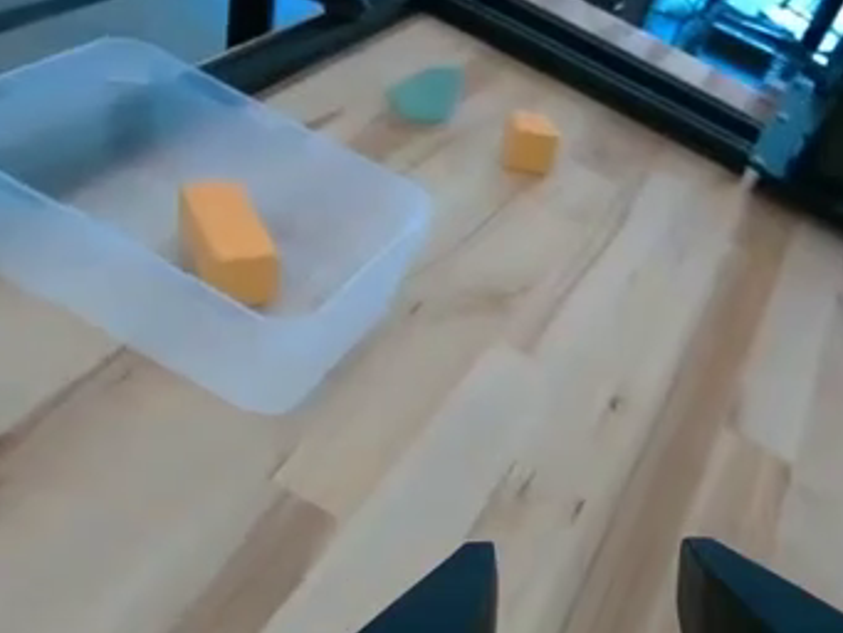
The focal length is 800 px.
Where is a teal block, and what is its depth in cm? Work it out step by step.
Position in the image: (423, 97)
Edges: (389, 95), (461, 95)
Size in the image = 461 - 389 = 72 px
Physical size ≈ 5.5 cm
Depth = focal length × physical size / size in the image = 800 × 5.5 / 72 = 61.1 cm
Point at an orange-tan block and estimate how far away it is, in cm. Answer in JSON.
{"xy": [226, 241], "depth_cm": 37.6}
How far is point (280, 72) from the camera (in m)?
0.540
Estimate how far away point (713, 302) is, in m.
0.522
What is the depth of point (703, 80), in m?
0.733
